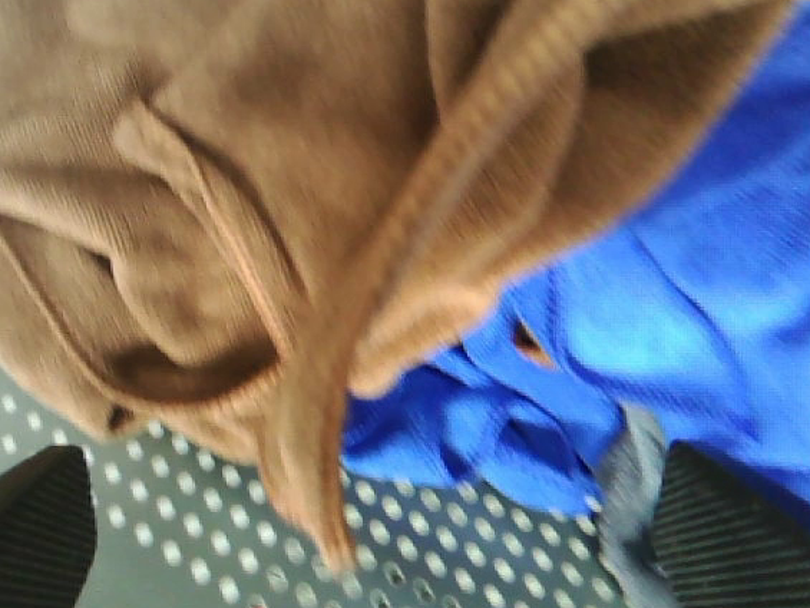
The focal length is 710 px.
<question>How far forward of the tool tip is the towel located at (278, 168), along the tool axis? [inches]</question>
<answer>About 3.0 in.</answer>
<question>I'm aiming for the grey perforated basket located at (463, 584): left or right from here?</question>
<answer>Right.</answer>
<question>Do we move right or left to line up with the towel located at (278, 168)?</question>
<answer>Left.</answer>
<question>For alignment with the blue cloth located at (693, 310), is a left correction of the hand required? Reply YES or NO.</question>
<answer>NO.</answer>
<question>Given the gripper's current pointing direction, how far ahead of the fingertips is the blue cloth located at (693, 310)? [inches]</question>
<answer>About 2.3 in.</answer>
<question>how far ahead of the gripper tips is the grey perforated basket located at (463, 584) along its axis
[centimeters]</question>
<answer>About 8.2 cm.</answer>
